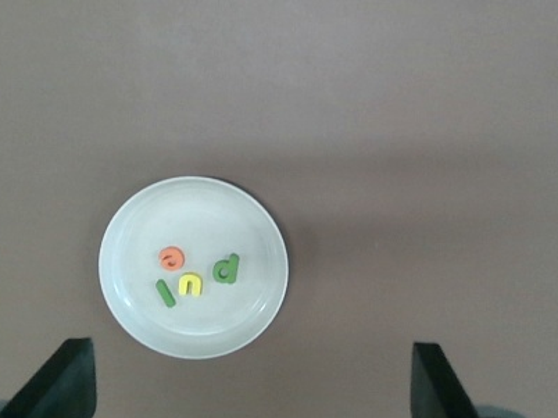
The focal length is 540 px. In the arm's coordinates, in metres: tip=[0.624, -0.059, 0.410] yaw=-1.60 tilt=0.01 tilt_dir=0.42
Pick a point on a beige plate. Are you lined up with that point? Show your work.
Beige plate: pixel (250, 314)
Where the gripper would land: (282, 173)
Gap right in the picture ≈ -0.037 m
Gap up in the picture ≈ -0.151 m
Picture right, in the arm's axes = (cos(yaw), sin(yaw)) = (cos(-1.60), sin(-1.60)) = (-0.029, -1.000)
Picture up, in the arm's axes = (-sin(yaw), cos(yaw)) = (1.000, -0.029)
Move = gap right * picture right + gap up * picture up = -0.037 * (-0.029, -1.000) + (-0.151) * (1.000, -0.029) = (-0.150, 0.041) m
Goal = tip + move = (0.624, -0.059) + (-0.150, 0.041) = (0.474, -0.018) m
Distance to move = sqrt((-0.150)^2 + 0.041^2) = 0.156 m
Lined up (within 0.02 m)? 0.156 >= 0.02, so no
